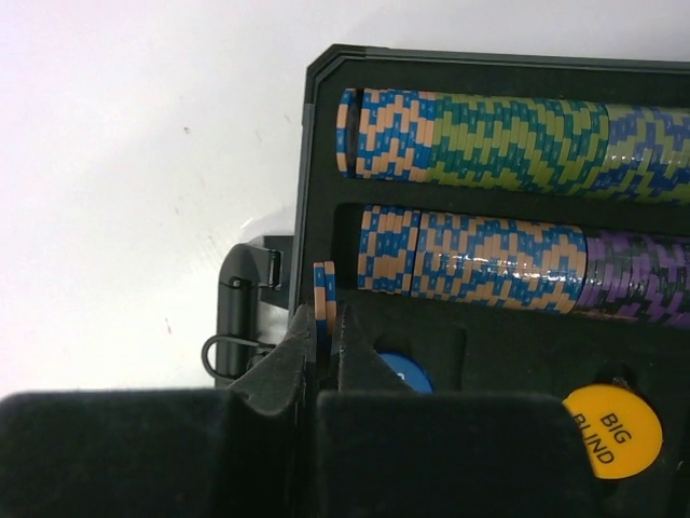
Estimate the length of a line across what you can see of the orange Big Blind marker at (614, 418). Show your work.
Real span ≈ 4.6 cm
Edges: (599, 385), (638, 472)
Span in pixels = √((638 − 599)² + (472 − 385)²) = 95 px
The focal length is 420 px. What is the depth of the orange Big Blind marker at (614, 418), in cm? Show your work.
Depth = focal length × real span ÷ span in pixels = 420 × 4.6 ÷ 95 = 20.3 cm
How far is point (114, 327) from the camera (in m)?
0.283
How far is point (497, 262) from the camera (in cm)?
17.1
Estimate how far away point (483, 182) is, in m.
0.179
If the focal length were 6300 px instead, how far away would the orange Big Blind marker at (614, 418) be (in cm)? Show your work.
Depth = focal length × real span ÷ span in pixels = 6300 × 4.6 ÷ 95 = 305.1 cm
